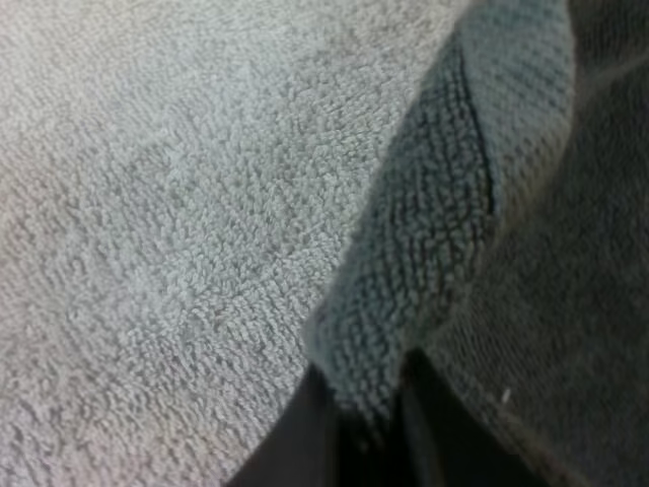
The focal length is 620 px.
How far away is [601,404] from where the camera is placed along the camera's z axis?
6.19 inches

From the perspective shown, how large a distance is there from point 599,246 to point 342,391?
101 millimetres

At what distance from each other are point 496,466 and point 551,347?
91 mm

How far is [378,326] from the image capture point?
0.091 metres

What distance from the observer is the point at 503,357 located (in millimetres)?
154

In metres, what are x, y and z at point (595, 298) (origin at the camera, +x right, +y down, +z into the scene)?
(0.066, 0.011, 0.160)

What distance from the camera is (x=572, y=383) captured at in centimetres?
15.7

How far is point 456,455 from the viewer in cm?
7.3

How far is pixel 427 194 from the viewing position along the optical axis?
0.097 metres

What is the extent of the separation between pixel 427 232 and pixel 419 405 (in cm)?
2.7

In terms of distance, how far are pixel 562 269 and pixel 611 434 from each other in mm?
43

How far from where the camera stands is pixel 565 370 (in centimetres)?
15.7

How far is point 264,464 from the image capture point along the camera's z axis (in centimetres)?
7.6

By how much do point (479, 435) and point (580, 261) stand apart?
9.9cm

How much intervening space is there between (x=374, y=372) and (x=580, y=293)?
91 millimetres

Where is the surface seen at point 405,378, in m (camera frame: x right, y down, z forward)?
(0.010, 0.018, 0.089)

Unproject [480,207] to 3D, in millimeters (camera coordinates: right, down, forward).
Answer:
(22, -7, 97)

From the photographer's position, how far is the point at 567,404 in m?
0.156
